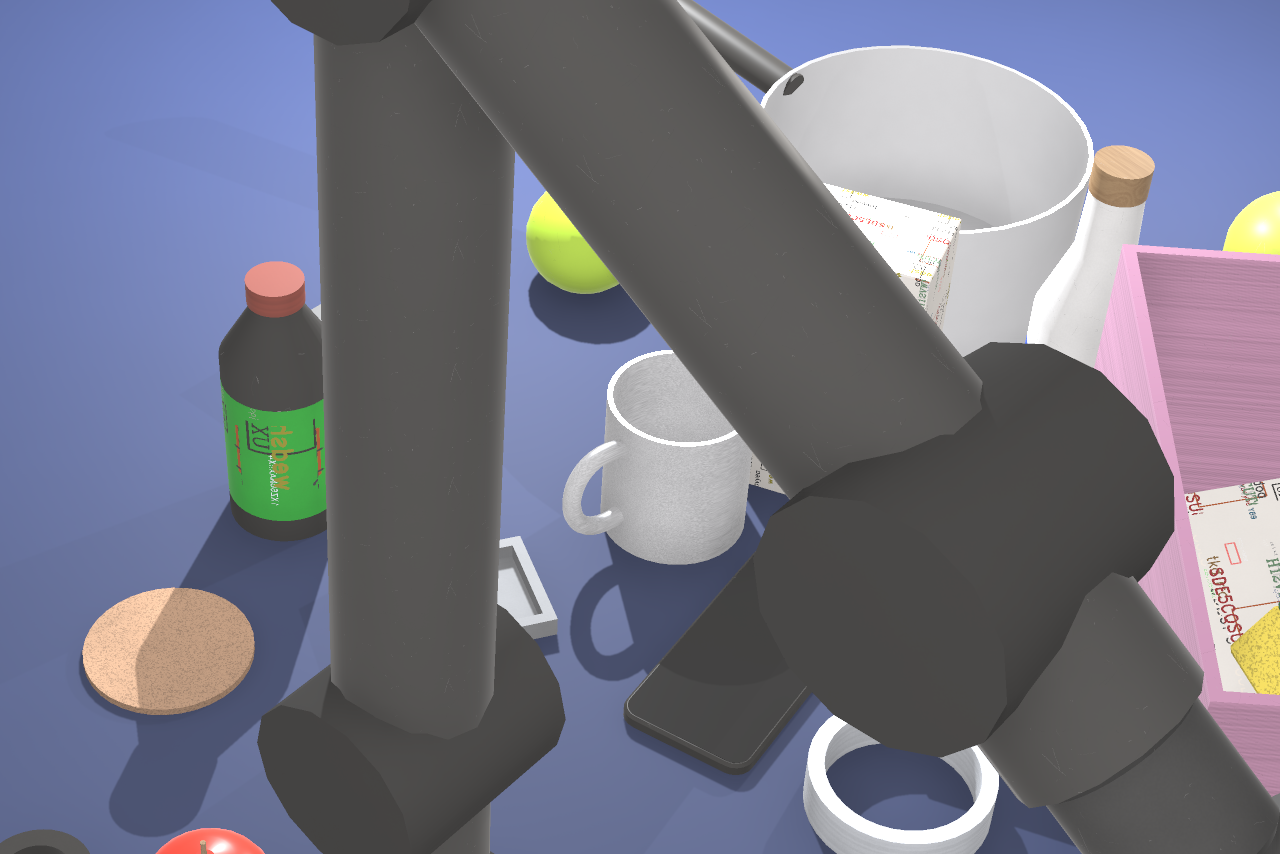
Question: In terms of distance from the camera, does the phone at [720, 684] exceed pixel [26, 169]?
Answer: No

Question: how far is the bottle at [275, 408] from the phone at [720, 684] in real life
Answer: 10.5 inches

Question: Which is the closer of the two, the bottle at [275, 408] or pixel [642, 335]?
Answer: The bottle at [275, 408]

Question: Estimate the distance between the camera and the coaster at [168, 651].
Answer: 46.8 inches

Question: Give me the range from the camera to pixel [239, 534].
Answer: 49.7 inches

